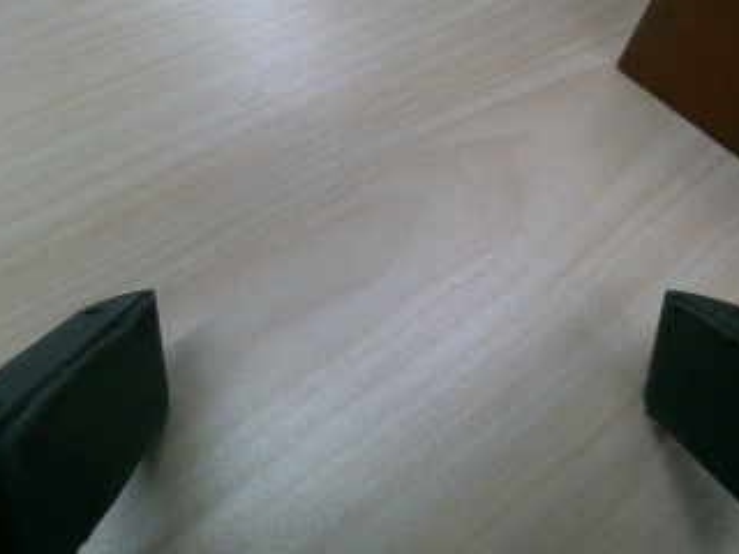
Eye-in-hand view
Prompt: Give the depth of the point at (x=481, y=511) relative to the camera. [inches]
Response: Looking through the camera, the point at (x=481, y=511) is about 3.7 in away.

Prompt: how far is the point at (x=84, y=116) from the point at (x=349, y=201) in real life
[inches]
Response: The distance of the point at (x=349, y=201) from the point at (x=84, y=116) is about 3.1 in.

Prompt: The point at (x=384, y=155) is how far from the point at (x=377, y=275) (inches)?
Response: The distance of the point at (x=377, y=275) from the point at (x=384, y=155) is about 1.3 in.

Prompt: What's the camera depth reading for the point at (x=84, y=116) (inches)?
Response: The depth at the point at (x=84, y=116) is 5.2 in.

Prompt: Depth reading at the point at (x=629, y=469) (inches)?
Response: From the lens, the point at (x=629, y=469) is about 3.8 in away.

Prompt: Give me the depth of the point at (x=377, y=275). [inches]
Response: The depth at the point at (x=377, y=275) is 4.5 in.

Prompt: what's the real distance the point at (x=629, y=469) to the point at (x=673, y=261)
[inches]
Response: The segment joining the point at (x=629, y=469) and the point at (x=673, y=261) has a length of 1.9 in.

